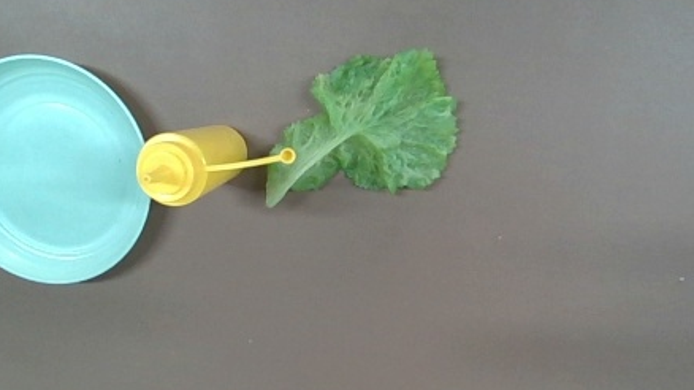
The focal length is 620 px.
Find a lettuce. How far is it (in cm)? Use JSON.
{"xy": [385, 129], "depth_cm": 49.3}
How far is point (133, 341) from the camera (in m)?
0.591
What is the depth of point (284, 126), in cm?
52.1
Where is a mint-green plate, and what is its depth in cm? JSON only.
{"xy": [40, 145], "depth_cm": 54.7}
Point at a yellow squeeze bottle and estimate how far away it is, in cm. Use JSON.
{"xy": [181, 164], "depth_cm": 38.5}
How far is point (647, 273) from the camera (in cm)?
51.4
